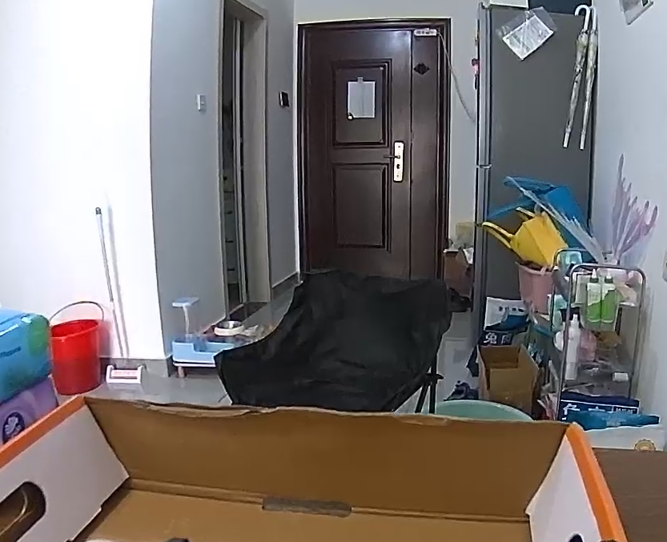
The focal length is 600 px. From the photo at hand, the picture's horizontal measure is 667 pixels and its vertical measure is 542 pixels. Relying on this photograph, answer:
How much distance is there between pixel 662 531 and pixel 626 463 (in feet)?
0.303

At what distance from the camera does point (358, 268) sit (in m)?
4.809

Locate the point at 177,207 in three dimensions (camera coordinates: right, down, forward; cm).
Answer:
(-78.8, -34.1, 295.8)

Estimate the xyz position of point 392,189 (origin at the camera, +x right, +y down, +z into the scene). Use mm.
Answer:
(450, -647, 4646)

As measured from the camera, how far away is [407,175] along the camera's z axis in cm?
460.5

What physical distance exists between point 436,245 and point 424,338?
315.6 cm

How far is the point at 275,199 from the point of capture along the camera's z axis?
14.387 ft

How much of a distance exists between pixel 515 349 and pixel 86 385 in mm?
1993

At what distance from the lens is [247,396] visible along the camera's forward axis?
1.484 metres

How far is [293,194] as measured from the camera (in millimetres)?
4781

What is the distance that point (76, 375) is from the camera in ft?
8.762

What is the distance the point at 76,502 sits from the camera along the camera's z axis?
339 millimetres

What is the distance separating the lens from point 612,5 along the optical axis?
2.180 m

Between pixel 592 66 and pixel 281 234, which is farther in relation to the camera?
pixel 281 234

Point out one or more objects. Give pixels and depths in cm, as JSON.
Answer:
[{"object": "open cardboard box", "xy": [331, 459], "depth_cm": 35.4}]

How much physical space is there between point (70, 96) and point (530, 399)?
2.491 metres

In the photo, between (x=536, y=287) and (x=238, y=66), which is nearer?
(x=536, y=287)

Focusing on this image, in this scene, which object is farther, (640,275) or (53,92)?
(53,92)
